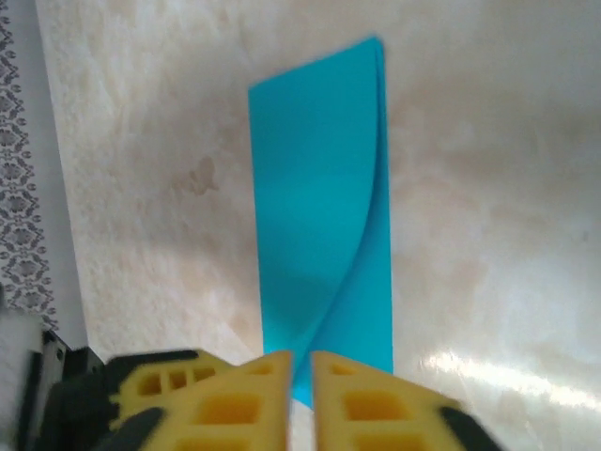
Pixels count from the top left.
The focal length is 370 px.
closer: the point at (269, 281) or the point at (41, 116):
The point at (269, 281).
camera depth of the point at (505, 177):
0.128 meters.
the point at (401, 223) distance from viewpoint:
0.161 meters.
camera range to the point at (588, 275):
0.114 meters.
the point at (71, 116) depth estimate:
0.559 meters.
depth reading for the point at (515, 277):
0.130 meters.
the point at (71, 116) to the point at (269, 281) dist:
0.504 meters.
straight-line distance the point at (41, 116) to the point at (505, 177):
0.819 meters.
